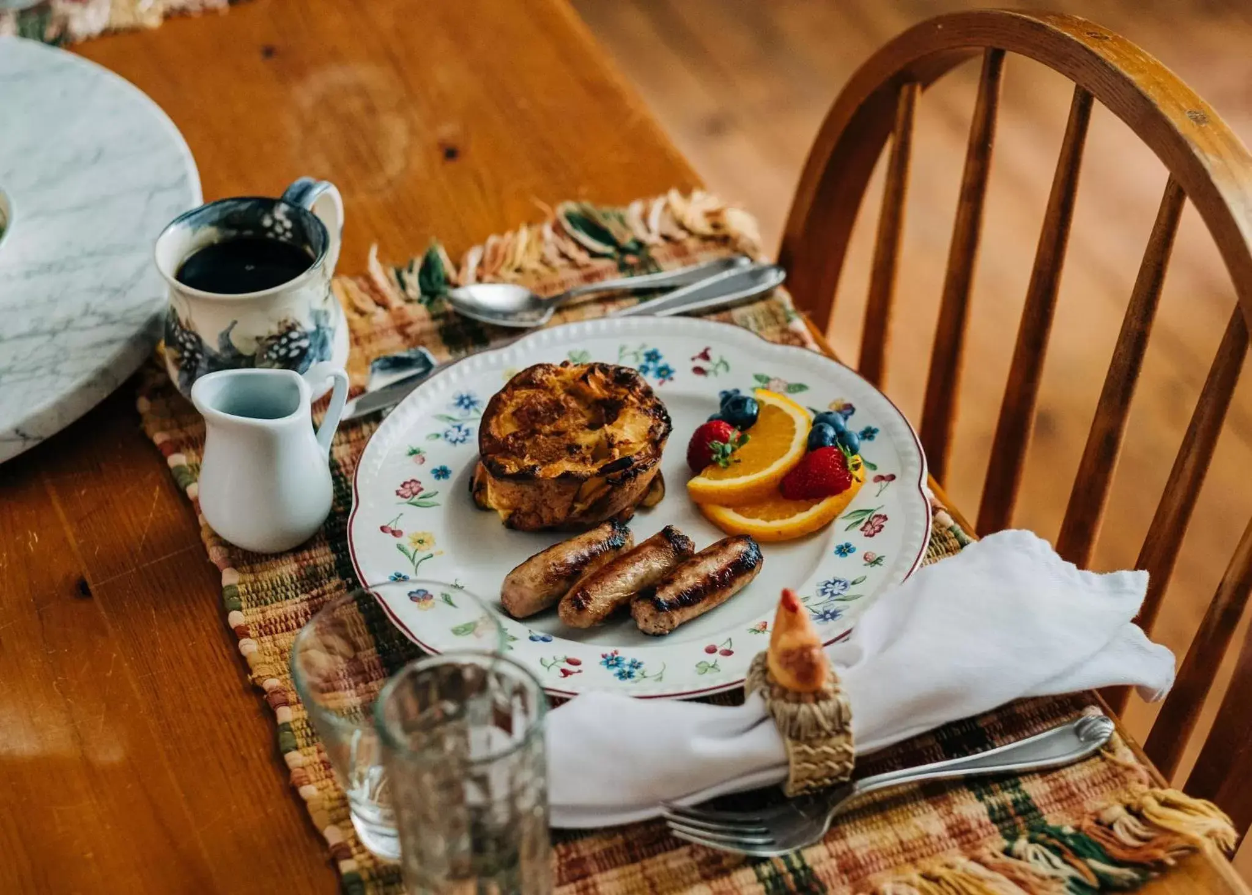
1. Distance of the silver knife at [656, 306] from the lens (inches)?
42.0 in
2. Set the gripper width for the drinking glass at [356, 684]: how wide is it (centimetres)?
8.5 cm
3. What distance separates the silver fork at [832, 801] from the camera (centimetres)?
82.2 cm
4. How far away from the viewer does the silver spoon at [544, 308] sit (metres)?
1.076 m
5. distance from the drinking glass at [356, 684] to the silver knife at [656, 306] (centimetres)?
30.8 cm
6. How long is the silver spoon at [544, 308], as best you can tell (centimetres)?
15.7 cm
